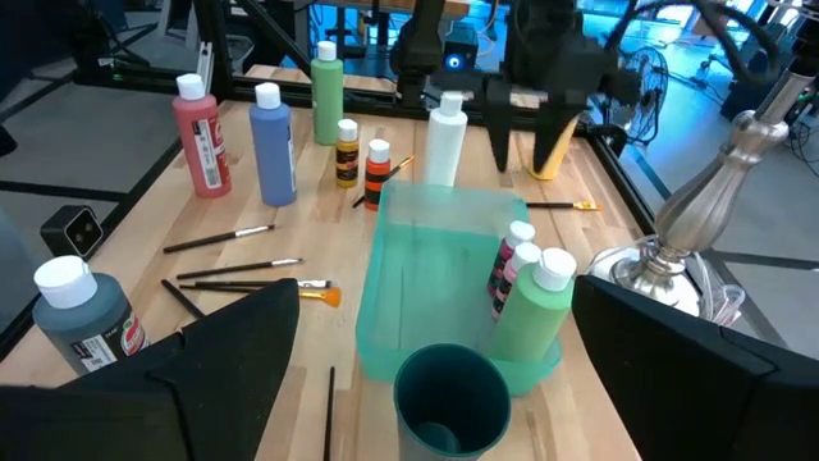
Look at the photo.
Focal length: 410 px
(1) To decrease the gap between the pink paint bottle at pixel x=521, y=229 and the purple bottle at pixel x=269, y=110 by moving only the pink paint bottle at pixel x=521, y=229, do I sweep it right or left in the image?
a) right b) left
Solution: b)
(2) In the picture, if the small paint bottle at pixel x=376, y=174 slid a little to the left, would the sideways gap between the small paint bottle at pixel x=376, y=174 and the pink paint bottle at pixel x=521, y=229 widen?
a) yes b) no
Solution: a)
(3) Would lifting the purple bottle at pixel x=269, y=110 straight up in the picture leave it on the left side of the image?
a) yes b) no
Solution: a)
